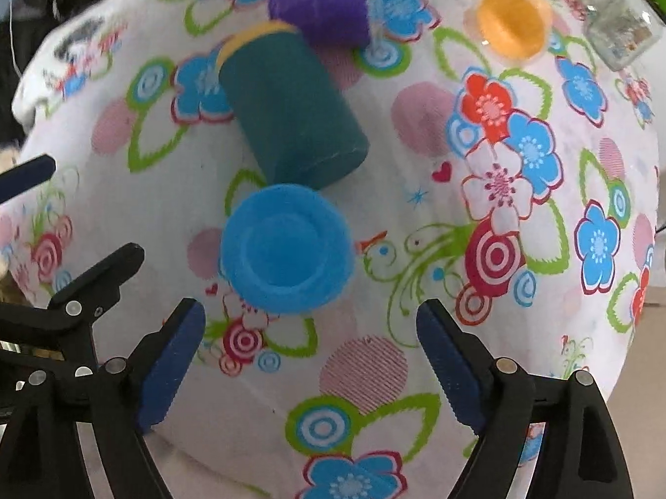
Q: how wide the blue cup at pixel <286, 254> is? Use centimeters. Roughly is fine. Just the number.
A: 5
Q: Estimate the camera's range to the blue cup at pixel <286, 254>. Use centimeters. Roughly is fine. Just the number.
A: 12
